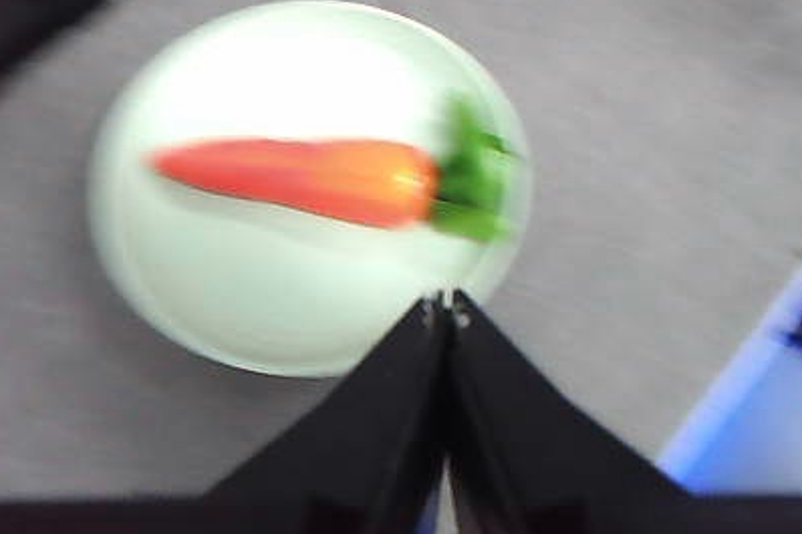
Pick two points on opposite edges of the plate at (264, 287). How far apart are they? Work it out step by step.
True size ≈ 20.2 cm
Opposite edges: (113, 279), (496, 85)
Size in pixels = sqrt((496 - 113)^2 + (279 - 85)^2) = 429 px
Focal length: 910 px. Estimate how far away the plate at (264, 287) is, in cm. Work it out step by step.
Depth = focal length * true size / size in pixels = 910 * 20.2 / 429 = 42.8 cm
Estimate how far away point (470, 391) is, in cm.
9.9
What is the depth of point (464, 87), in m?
0.463
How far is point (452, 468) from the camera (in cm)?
11.5
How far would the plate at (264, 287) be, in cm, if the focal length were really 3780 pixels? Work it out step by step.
Depth = focal length * true size / size in pixels = 3780 * 20.2 / 429 = 178.0 cm
